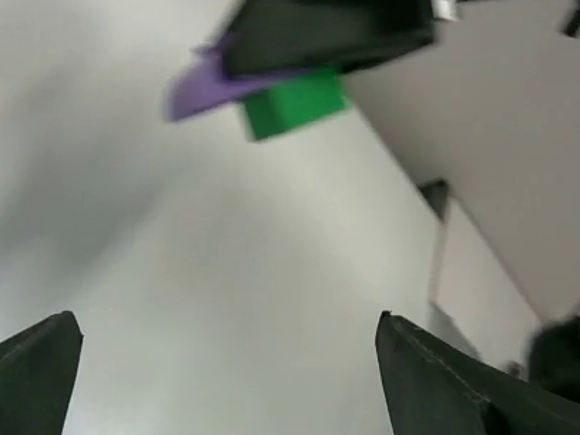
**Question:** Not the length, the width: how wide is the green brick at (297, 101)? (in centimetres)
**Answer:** From the image, the width of the green brick at (297, 101) is estimated at 1.7 centimetres.

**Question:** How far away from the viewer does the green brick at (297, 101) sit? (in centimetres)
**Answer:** In camera coordinates, the green brick at (297, 101) has a depth of 21.4 centimetres.

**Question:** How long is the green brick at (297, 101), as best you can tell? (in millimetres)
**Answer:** Based on the photo, the length of the green brick at (297, 101) is estimated at 39 millimetres.

